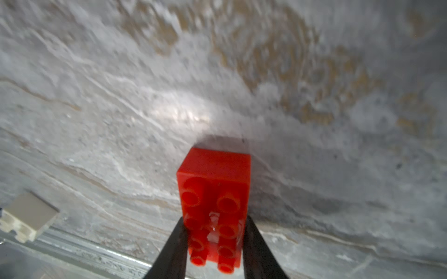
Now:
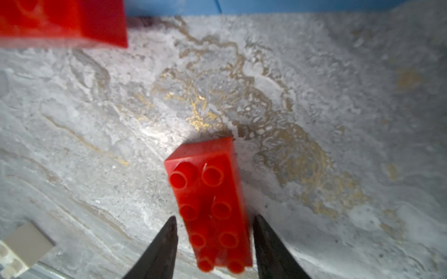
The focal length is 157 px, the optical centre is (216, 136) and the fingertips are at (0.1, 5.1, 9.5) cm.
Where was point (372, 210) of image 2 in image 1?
[384, 101]
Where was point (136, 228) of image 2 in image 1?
[116, 182]
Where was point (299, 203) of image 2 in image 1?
[280, 113]
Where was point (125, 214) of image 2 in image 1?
[100, 168]
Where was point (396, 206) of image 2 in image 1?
[422, 86]
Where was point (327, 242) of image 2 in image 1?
[324, 161]
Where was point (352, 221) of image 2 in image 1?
[356, 124]
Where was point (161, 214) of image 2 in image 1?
[132, 162]
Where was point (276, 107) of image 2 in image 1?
out of view
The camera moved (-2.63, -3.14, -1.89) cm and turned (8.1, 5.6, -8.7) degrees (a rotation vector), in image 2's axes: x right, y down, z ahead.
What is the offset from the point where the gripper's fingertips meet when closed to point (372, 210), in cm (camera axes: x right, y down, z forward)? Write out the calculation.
Same point in image 1: (384, 101)
Lens distortion: small, but non-square pixels can throw off triangulation
Depth by eye ≈ 8.4 cm
Right of the camera ≈ 8.3 cm
Down from the camera ≈ 3.7 cm
From the fingertips = (right, down, depth) − fingertips = (8.3, 3.7, 8.4) − (0.1, 5.1, 9.5) = (8.2, -1.4, -1.1) cm
Between the fingers? no
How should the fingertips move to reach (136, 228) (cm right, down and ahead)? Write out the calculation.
Same point in image 1: (116, 182)
Lens distortion: small
Corrected for the turn = (116, 182) rotated by (-8.1, -5.6, 8.7) degrees = (79, 192)
Disparity in x = 79 − 136 = -57 px
Pixels from centre = 79 − 216 = -137 px
Depth = (focal length × move right − pixels from centre × move ahead) / disparity = (157 × (-2.63) − (-137) × (-1.89)) / (-57) = (-412.91 − 258.93) / (-57) = -671.84 / (-57) = 11.8 cm
Right of the camera ≈ -6.1 cm
Down from the camera ≈ 6.5 cm
From the fingertips = (right, down, depth) − fingertips = (-6.1, 6.5, 11.8) − (0.1, 5.1, 9.5) = (-6.2, 1.4, 2.3) cm
Between the fingers? no
